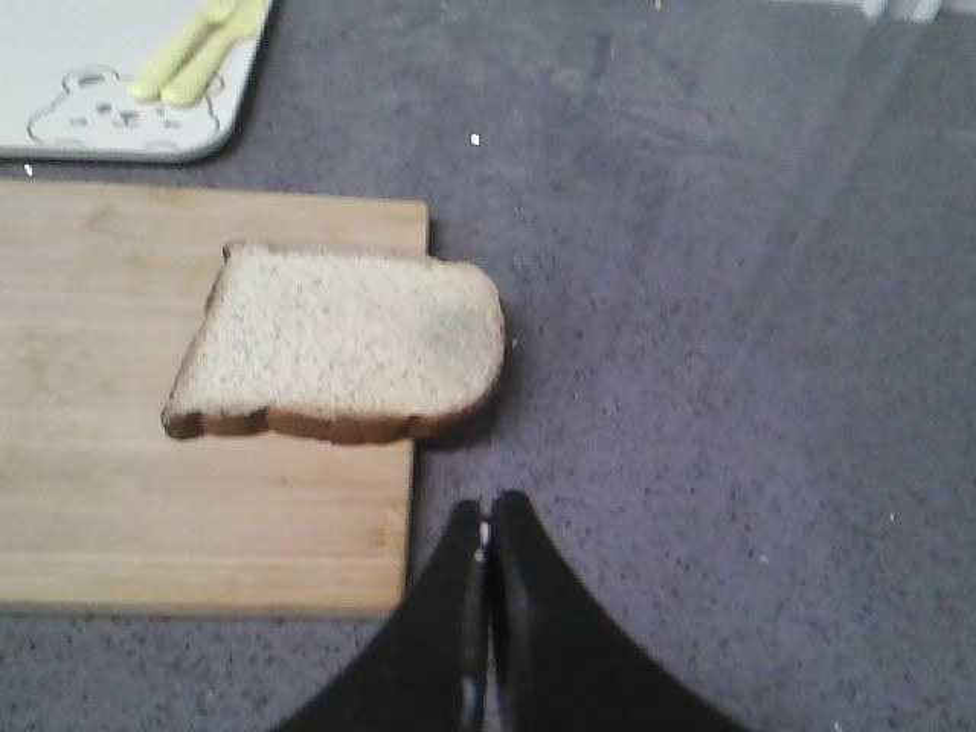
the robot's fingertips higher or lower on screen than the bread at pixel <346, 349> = lower
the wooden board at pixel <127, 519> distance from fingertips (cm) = 22.9
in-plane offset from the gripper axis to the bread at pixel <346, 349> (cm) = 6.5 to the left / 4.7 down
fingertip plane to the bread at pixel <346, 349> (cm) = 21.4
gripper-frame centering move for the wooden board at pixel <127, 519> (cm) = 14.2 to the left / 9.4 down
